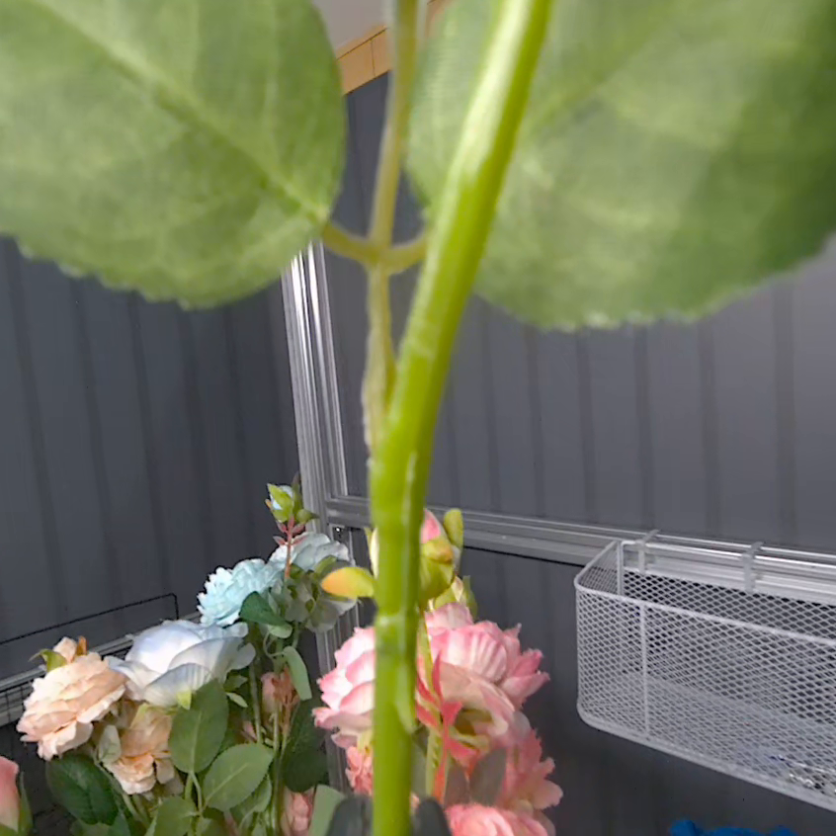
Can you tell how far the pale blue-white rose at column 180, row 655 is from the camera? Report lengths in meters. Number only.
0.431

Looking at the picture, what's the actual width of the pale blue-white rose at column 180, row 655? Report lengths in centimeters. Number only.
4.6

